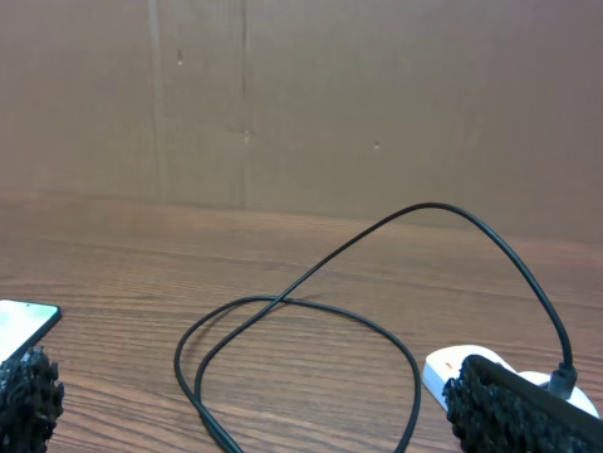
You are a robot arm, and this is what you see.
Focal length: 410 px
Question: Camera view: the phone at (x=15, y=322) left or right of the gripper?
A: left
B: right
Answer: A

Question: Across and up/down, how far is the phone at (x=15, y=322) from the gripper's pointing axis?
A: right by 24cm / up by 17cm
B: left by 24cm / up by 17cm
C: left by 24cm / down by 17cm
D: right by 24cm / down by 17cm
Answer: C

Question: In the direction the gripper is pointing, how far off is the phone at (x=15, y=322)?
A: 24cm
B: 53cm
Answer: A

